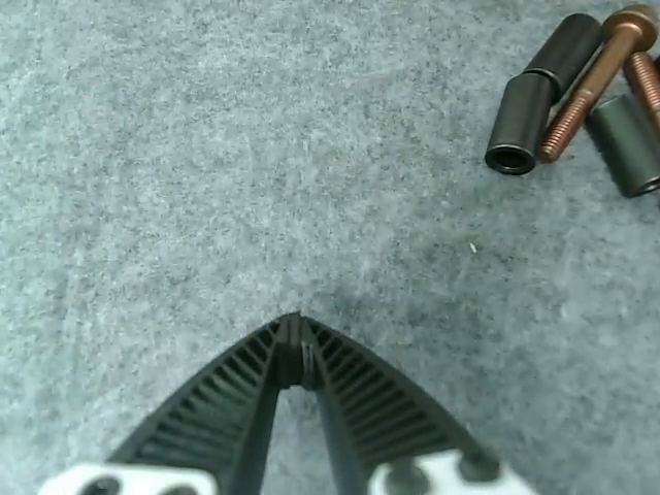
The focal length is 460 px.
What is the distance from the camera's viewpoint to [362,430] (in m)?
0.086

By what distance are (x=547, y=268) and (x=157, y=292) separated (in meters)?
0.140

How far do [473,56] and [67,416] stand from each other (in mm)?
207

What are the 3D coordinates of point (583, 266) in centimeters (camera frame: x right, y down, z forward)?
(9.0, 0.7, 16.6)

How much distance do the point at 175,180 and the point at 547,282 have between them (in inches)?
5.65

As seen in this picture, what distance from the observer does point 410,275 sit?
167 mm

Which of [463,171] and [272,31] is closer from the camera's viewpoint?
[463,171]

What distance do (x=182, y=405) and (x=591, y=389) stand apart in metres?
0.130

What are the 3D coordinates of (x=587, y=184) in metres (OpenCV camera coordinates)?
(0.098, -0.024, 0.177)

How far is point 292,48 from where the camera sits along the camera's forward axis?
20.3cm

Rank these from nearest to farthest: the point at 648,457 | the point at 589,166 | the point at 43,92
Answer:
the point at 648,457 → the point at 589,166 → the point at 43,92

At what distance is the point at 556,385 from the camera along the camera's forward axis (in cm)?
15.3

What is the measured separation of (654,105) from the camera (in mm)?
177

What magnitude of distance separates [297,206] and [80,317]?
0.286 ft

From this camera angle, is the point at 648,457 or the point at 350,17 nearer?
the point at 648,457

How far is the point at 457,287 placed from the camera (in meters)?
0.165

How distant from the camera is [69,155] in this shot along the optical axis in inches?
7.43

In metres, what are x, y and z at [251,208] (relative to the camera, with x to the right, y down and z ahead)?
(-0.030, -0.015, 0.178)

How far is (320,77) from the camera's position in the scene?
0.647ft

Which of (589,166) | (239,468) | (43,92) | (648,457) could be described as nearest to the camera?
(239,468)

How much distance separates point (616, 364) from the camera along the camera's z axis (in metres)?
0.155

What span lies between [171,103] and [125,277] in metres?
0.076

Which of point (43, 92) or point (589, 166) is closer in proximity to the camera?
point (589, 166)
